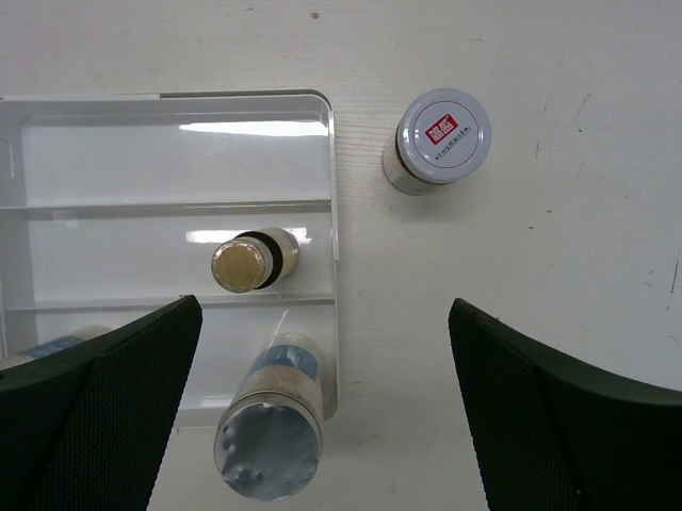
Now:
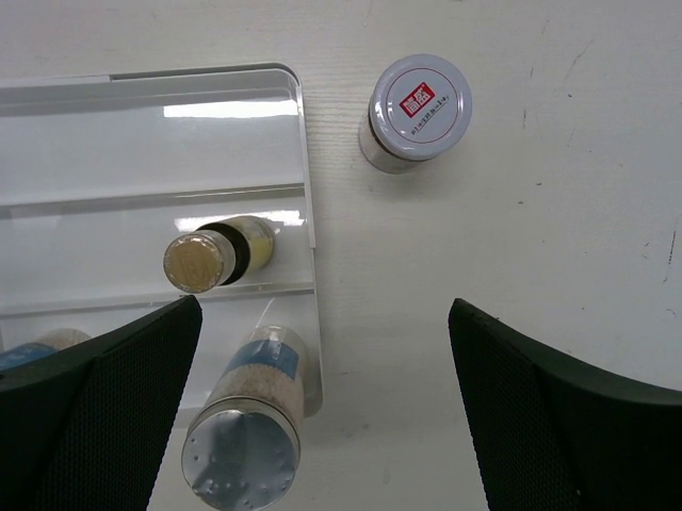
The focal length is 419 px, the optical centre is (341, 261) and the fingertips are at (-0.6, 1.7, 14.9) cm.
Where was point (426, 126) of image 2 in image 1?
[449, 153]
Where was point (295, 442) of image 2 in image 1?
[319, 436]
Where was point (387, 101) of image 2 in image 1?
[414, 129]
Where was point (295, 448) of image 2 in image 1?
[319, 442]
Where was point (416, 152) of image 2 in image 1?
[438, 176]
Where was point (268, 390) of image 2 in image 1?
[293, 388]
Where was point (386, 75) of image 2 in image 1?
[414, 105]
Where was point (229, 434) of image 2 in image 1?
[259, 426]
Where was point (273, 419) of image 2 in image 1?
[300, 413]
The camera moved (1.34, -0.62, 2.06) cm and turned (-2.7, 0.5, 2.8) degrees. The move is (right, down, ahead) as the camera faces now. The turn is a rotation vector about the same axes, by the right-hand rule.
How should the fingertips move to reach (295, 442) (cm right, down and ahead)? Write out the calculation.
In image 1: (319, 436)
Lens distortion: small
With the camera's turn undone = (319, 436) rotated by (2.7, -0.5, -2.8) degrees = (324, 414)
Disparity in x = 324 − 295 = 29 px
Pixels from centre = 324 − 341 = -17 px
Depth = (focal length × move right − pixels from centre × move ahead) ÷ disparity = (419 × 1.34 − (-17) × 2.06) ÷ 29 = (561.46 − (-35.02)) ÷ 29 = 596.48 ÷ 29 = 20.6 cm
Right of the camera = (x − centre x) × depth ÷ focal length = (295 − 341) × 20.6 ÷ 419 = -2.3 cm
Down from the camera = (y − centre y) × depth ÷ focal length = (442 − 261) × 20.6 ÷ 419 = 8.9 cm
From the fingertips = (right, down, depth) − fingertips = (-2.3, 8.9, 20.6) − (-0.6, 1.7, 14.9) = (-1.7, 7.2, 5.7) cm
Between the fingers? no
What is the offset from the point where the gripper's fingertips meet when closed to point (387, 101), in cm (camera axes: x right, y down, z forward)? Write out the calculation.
In image 1: (414, 129)
Lens distortion: small
With the camera's turn undone = (414, 129) rotated by (2.7, -0.5, -2.8) degrees = (404, 104)
Disparity in x = 404 − 387 = 17 px
Pixels from centre = 404 − 341 = 63 px
Depth = (focal length × move right − pixels from centre × move ahead) ÷ disparity = (419 × 1.34 − 63 × 2.06) ÷ 17 = (561.46 − 129.78) ÷ 17 = 431.68 ÷ 17 = 25.4 cm
Right of the camera = (x − centre x) × depth ÷ focal length = (387 − 341) × 25.4 ÷ 419 = 2.8 cm
Down from the camera = (y − centre y) × depth ÷ focal length = (101 − 261) × 25.4 ÷ 419 = -9.7 cm
From the fingertips = (right, down, depth) − fingertips = (2.8, -9.7, 25.4) − (-0.6, 1.7, 14.9) = (3.4, -11.4, 10.5) cm
Between the fingers? no
